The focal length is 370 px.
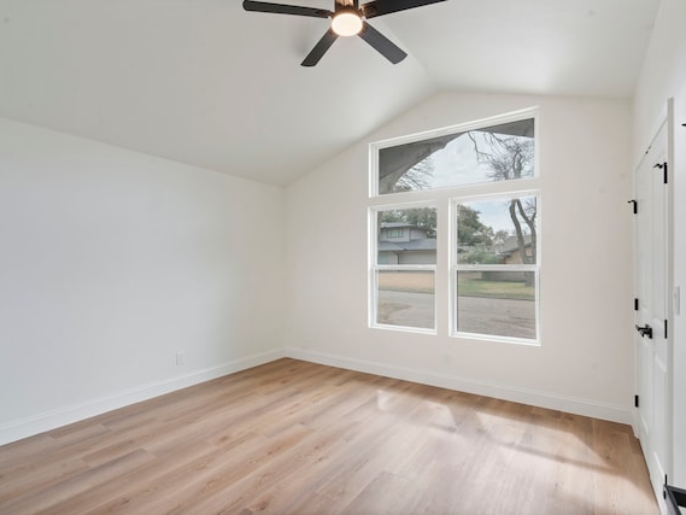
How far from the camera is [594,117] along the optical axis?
319cm

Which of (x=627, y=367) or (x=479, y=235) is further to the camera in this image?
(x=479, y=235)

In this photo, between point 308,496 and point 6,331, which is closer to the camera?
point 308,496

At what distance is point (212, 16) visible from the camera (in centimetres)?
249

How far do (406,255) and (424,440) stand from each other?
6.99 feet

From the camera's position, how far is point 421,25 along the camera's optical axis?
2841 millimetres

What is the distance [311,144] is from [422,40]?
70.1 inches

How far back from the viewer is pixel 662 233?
6.45ft

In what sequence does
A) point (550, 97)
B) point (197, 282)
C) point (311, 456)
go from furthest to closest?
point (197, 282), point (550, 97), point (311, 456)

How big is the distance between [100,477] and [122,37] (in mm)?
2881

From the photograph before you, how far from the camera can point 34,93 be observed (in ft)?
8.98

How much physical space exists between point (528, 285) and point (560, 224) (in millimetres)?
645

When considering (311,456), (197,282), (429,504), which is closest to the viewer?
(429,504)

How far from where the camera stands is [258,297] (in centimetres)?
500

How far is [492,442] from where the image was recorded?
279cm

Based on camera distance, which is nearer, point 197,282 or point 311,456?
point 311,456

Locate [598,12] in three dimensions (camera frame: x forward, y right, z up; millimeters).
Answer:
(2180, 1536, 1469)

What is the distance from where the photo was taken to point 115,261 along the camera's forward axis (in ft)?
11.6

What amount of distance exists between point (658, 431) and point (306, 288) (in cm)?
388

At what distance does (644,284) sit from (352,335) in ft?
9.99

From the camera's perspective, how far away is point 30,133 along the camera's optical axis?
3.03 m

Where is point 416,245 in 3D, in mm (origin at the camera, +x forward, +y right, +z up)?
(4322, 869, 141)

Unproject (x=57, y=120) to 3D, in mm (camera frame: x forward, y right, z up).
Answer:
(3040, -2314, 1114)
